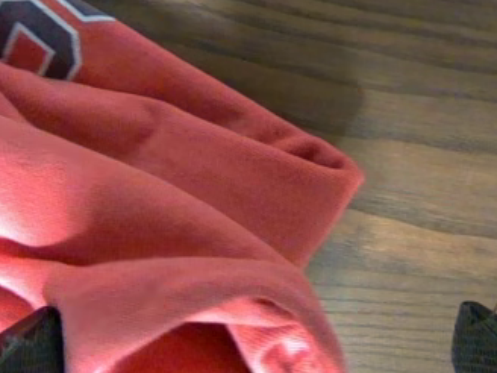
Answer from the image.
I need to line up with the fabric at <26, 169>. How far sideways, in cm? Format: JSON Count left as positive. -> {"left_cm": 5}
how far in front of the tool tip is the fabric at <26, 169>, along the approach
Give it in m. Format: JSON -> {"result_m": 0.03}
